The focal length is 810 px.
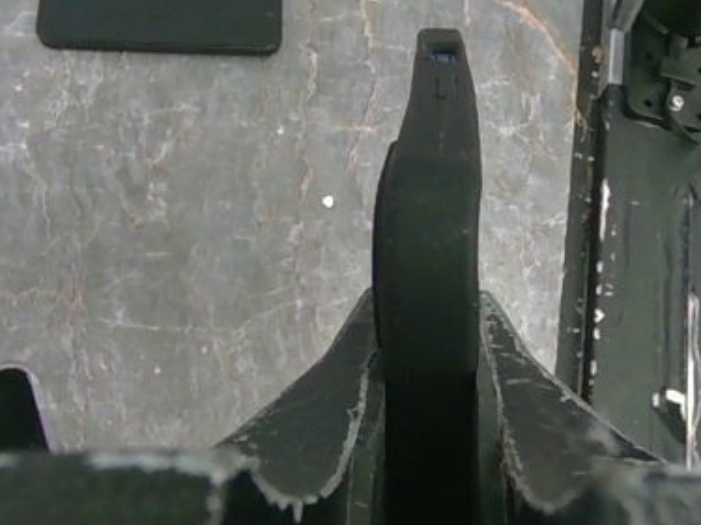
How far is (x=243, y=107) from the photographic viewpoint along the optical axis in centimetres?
50.8

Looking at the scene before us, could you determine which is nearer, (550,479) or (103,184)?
(550,479)

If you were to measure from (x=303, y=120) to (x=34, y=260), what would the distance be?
6.83 inches

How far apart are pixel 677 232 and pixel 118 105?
1.184ft

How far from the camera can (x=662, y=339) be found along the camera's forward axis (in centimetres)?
48.3

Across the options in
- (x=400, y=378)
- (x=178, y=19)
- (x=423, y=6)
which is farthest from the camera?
(x=423, y=6)

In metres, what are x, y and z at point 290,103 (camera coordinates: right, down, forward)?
(-0.037, -0.101, 0.512)

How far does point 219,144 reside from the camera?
497mm

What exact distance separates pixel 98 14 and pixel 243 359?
23.7 centimetres

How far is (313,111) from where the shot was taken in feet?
1.683

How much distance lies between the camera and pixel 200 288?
0.464 m

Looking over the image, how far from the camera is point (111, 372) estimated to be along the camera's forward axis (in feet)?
1.455

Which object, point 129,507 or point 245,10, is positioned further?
point 245,10

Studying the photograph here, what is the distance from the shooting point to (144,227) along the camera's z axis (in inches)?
18.65

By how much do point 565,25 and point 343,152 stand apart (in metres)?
0.198

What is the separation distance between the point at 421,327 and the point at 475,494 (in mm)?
24

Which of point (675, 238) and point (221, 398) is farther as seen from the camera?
point (675, 238)

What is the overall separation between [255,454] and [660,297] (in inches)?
18.15

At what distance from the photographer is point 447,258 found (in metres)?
0.096

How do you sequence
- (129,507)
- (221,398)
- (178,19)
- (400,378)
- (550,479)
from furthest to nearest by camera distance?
(178,19) → (221,398) → (400,378) → (550,479) → (129,507)

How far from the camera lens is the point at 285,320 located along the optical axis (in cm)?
46.3

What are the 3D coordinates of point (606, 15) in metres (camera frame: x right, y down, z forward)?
(0.190, -0.183, 0.571)

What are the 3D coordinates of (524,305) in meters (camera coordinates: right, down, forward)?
(0.106, 0.026, 0.484)
